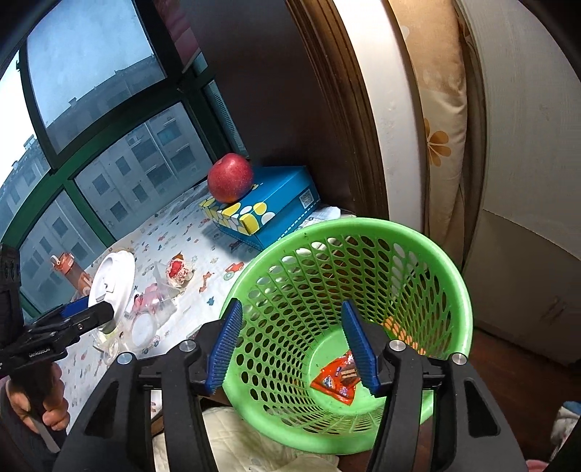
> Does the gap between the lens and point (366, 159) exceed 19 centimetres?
Yes
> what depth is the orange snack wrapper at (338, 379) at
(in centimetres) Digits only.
34.0
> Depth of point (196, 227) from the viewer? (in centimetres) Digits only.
60.9
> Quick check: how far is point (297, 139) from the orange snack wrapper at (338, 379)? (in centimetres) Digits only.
43.1
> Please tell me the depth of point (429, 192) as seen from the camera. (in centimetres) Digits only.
57.4
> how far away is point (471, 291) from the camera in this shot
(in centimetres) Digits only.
52.4
